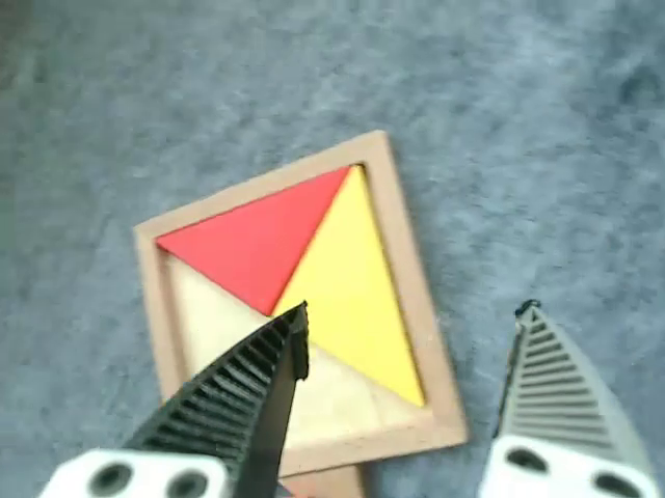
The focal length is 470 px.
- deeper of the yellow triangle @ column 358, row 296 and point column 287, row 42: point column 287, row 42
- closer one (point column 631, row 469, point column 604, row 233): point column 631, row 469
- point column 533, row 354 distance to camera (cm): 10
